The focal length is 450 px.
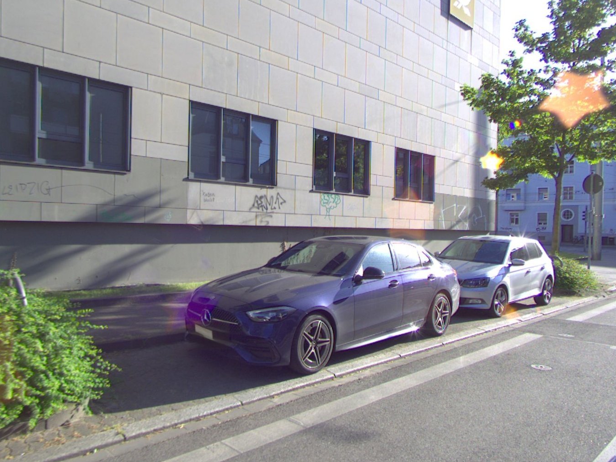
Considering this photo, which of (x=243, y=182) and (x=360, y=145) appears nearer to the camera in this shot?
(x=243, y=182)

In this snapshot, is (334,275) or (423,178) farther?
(423,178)

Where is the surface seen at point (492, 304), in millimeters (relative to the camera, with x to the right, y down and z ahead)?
(3386, 1306, 8772)

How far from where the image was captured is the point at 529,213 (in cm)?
6726

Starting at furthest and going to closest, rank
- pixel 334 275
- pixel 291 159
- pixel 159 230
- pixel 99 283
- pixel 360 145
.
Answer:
pixel 360 145, pixel 291 159, pixel 159 230, pixel 99 283, pixel 334 275

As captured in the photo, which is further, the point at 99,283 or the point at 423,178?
the point at 423,178

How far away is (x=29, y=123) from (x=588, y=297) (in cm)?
1286

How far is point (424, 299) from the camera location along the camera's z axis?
21.5ft

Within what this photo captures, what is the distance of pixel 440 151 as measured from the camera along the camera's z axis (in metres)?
17.2

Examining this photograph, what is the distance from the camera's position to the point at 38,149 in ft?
24.9

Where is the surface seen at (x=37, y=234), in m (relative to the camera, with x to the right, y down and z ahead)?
(-4.79, 0.06, 7.63)

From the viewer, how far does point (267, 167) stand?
11.5 meters

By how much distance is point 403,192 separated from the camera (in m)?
15.8

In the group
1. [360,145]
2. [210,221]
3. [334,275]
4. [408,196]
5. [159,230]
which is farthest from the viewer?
[408,196]

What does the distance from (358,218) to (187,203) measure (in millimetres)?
5895

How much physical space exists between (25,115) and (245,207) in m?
4.95

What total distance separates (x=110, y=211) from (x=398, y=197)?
381 inches

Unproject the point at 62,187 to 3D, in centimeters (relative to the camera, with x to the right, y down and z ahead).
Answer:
(-439, -75, 774)

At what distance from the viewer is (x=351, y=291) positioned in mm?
5495

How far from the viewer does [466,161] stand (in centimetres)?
1869

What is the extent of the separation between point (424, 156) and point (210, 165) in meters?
10.4

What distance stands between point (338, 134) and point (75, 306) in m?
8.80

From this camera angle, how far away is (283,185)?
1160cm
